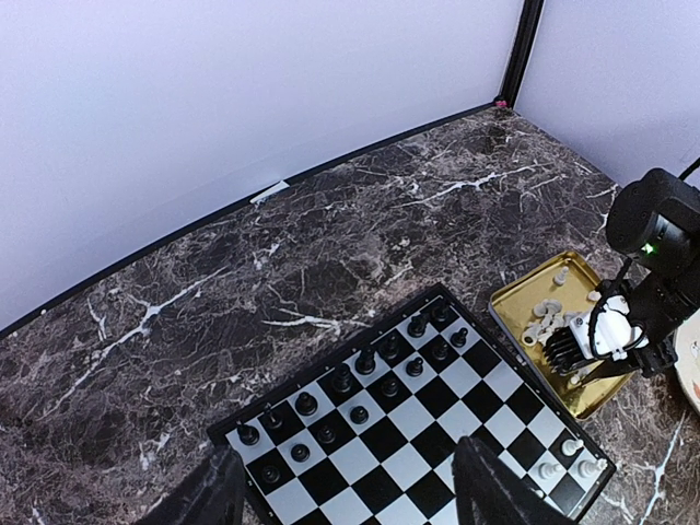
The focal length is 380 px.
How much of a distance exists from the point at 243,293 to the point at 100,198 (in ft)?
0.689

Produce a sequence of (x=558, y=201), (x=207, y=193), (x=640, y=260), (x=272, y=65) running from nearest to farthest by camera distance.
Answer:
(x=640, y=260)
(x=272, y=65)
(x=207, y=193)
(x=558, y=201)

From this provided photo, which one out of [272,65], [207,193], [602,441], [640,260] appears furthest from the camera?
[207,193]

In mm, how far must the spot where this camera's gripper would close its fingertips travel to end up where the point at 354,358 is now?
253

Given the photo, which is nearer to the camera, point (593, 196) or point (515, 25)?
point (593, 196)

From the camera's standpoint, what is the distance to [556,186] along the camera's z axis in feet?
1.767

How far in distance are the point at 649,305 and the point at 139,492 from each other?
18.99 inches

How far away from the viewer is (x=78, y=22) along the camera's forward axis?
0.237 m

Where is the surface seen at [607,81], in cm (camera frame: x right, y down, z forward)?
(51.2, -34.9, 53.5)

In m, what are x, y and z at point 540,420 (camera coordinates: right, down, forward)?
(0.190, 0.149, 0.301)

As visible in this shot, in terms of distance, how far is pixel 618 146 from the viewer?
1.902 feet

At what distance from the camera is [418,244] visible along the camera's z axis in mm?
453

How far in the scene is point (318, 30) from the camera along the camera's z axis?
0.405m

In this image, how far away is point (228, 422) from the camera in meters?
0.303

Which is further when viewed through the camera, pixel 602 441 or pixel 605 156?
pixel 605 156

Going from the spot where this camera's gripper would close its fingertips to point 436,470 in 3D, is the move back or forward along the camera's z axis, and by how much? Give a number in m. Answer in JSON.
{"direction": "forward", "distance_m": 0.185}

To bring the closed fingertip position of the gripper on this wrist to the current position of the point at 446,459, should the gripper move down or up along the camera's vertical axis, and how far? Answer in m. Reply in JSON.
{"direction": "down", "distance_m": 0.114}

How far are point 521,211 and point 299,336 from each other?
0.358 meters

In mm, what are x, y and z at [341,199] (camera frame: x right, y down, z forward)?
(2, -86, 499)

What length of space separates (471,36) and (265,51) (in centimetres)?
40.3

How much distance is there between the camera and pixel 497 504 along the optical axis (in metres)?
0.061

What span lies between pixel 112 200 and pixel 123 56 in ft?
0.570

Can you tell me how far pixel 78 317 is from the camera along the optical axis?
375mm

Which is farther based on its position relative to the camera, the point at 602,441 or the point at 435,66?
the point at 435,66

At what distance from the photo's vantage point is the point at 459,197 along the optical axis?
509 millimetres

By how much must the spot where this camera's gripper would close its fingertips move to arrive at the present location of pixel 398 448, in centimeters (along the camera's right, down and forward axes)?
(4.7, 10.3, 19.8)

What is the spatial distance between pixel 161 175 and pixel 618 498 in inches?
24.75
